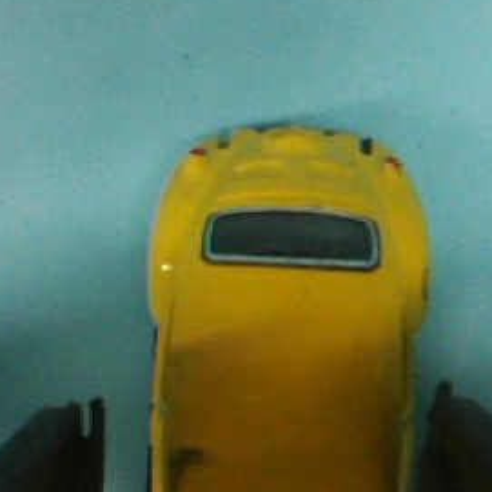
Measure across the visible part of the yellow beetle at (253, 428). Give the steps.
Real span ~ 3.9 cm
Edge pixels: (150, 425), (413, 435)
Span in pixels = sqrt((413 - 150)**2 + (435 - 425)**2) = 263 px
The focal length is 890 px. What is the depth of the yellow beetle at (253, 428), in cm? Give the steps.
Distance from the camera = focal length * real span / span in pixels = 890 * 3.9 / 263 = 13.2 cm
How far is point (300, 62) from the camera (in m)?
0.170
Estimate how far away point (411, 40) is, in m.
0.169
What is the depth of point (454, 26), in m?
0.169
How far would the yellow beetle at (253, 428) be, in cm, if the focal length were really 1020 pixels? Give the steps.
Distance from the camera = focal length * real span / span in pixels = 1020 * 3.9 / 263 = 15.1 cm
